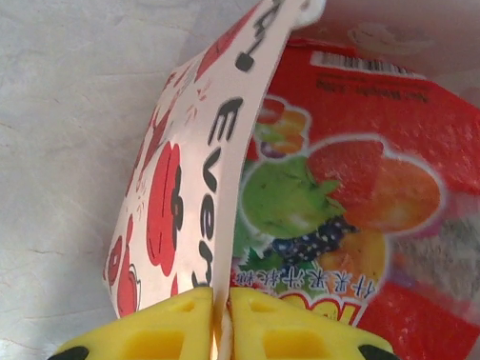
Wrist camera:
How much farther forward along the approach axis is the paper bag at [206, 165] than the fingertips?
1.0in
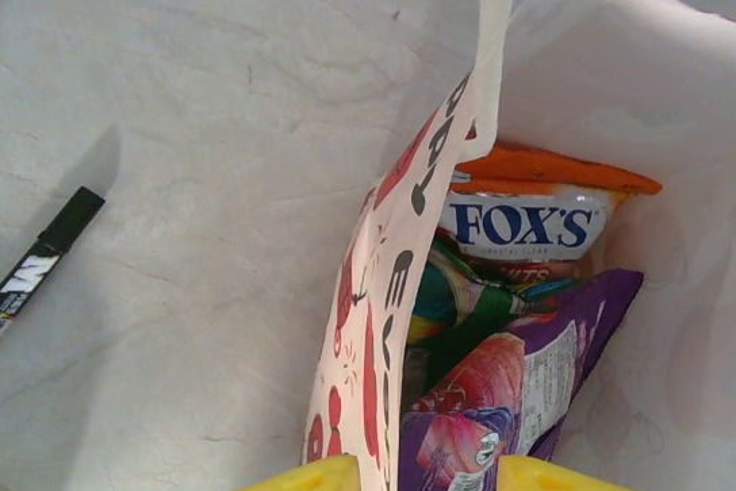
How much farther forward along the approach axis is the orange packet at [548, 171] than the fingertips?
6.9in
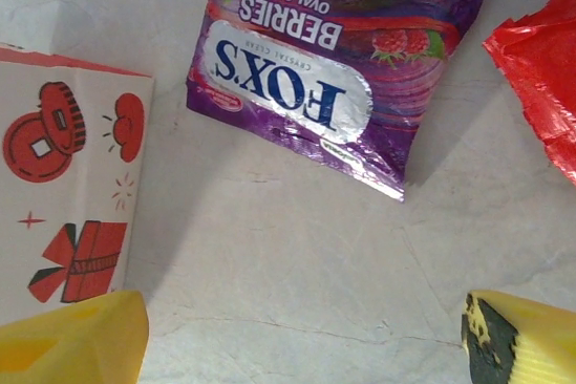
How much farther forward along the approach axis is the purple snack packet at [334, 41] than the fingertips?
4.2in
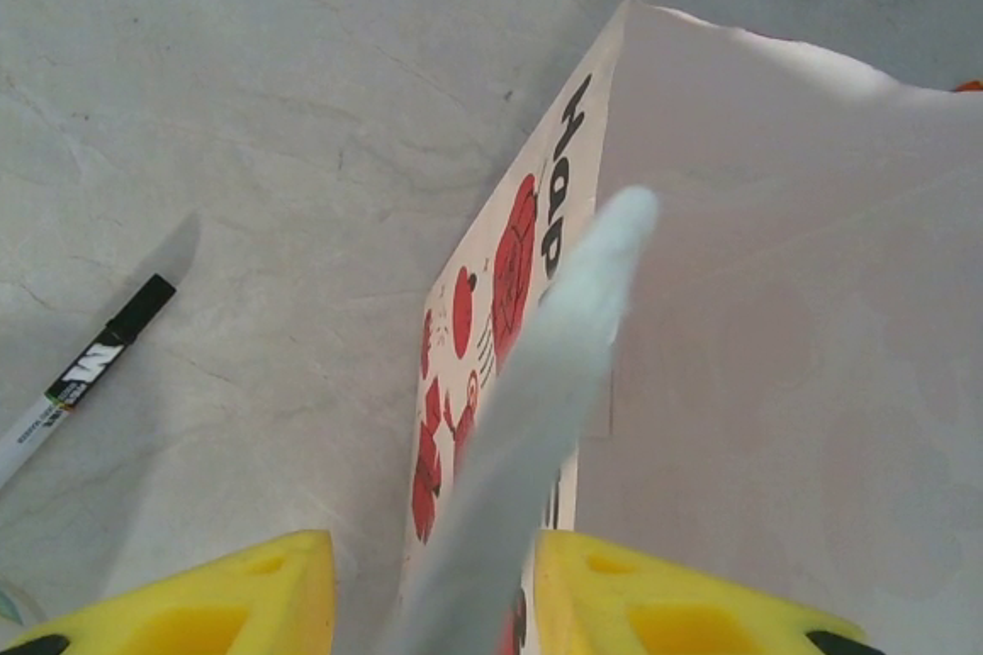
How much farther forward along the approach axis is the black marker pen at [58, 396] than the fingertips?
8.4in
